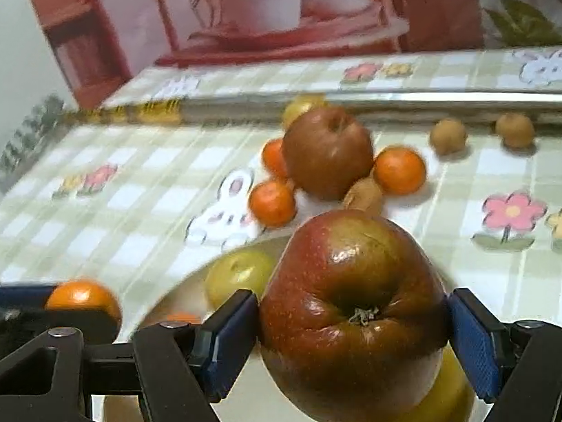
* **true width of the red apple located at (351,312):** 2.0 inches
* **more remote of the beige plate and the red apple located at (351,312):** The beige plate
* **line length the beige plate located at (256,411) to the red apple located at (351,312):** 6.0 inches
